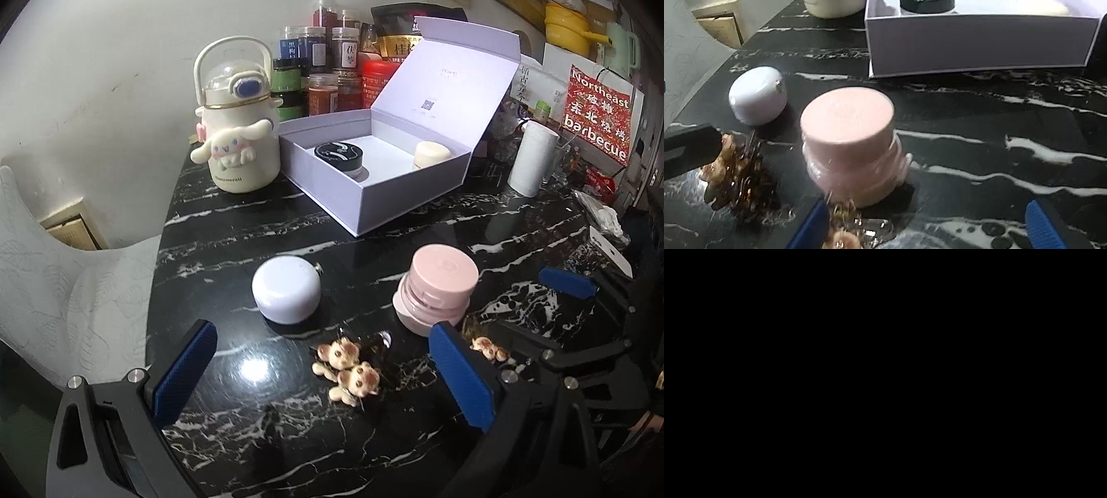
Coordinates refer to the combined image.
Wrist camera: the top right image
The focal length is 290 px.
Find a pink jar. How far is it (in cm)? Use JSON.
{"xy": [850, 142], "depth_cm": 13.1}
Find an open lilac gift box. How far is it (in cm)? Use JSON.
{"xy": [977, 45], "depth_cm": 24.6}
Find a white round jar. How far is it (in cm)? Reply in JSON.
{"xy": [758, 100], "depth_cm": 19.4}
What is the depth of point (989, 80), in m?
0.255
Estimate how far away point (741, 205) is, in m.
0.154
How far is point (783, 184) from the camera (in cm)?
17.8
